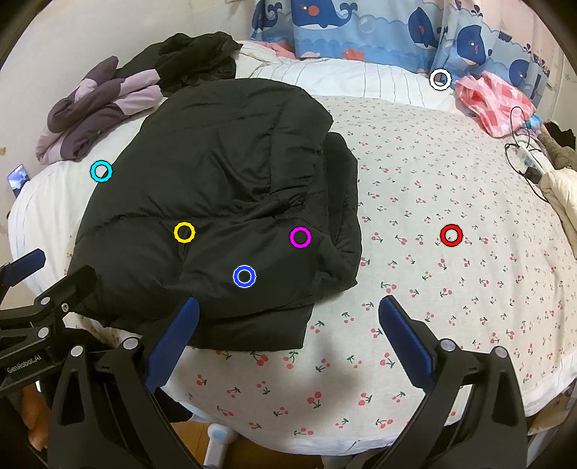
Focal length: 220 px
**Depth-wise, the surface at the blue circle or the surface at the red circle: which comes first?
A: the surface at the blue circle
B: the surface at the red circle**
A

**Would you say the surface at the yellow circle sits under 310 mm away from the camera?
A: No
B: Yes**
B

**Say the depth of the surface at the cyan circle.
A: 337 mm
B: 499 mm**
A

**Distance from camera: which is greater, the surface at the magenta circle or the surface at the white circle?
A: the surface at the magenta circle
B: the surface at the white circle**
B

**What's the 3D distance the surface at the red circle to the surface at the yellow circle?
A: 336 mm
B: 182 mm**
A

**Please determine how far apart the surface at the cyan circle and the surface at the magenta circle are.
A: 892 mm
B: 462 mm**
B

